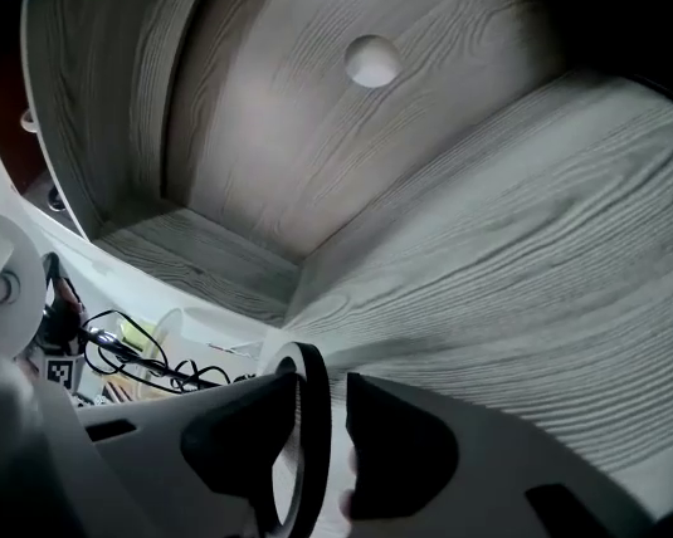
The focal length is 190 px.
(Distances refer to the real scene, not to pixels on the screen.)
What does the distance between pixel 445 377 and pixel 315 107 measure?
0.247m

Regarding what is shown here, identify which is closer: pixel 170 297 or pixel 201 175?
pixel 201 175

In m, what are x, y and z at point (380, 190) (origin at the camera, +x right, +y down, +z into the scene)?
(0.056, -0.099, 0.230)

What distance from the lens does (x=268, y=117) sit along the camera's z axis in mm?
168

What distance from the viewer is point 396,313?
0.443 feet

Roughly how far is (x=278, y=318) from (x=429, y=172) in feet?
0.954

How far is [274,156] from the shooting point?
0.676 ft

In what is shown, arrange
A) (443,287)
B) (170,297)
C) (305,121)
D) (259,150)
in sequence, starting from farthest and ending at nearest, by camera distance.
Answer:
1. (170,297)
2. (259,150)
3. (305,121)
4. (443,287)

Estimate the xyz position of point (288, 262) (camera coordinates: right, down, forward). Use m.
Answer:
(-0.092, -0.014, 0.357)

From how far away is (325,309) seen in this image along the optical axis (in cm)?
21.3

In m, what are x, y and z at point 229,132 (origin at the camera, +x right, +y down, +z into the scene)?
(-0.121, -0.163, 0.178)

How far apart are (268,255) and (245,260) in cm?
4.5

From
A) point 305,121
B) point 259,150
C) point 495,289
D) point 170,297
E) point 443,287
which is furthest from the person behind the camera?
point 170,297

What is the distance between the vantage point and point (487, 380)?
71 mm

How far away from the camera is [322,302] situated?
0.225m

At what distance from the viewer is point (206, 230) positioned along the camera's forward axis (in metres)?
0.278

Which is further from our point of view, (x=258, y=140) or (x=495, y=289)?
(x=258, y=140)

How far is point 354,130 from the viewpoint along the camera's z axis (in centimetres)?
17.7

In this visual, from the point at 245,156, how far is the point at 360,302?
0.723 ft

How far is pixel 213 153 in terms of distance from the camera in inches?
7.80

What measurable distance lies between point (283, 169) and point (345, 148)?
8.0 centimetres

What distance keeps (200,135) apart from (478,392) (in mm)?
345

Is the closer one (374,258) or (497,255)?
(497,255)
